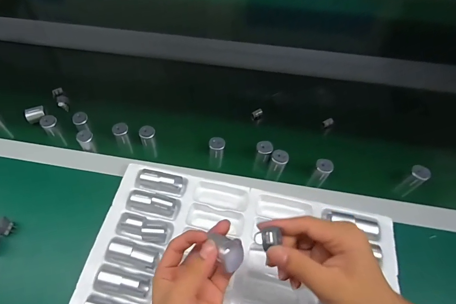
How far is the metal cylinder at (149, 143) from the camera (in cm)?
59.4
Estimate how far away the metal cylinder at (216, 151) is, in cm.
56.8
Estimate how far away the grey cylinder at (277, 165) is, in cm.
55.5
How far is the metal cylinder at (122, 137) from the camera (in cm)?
59.5
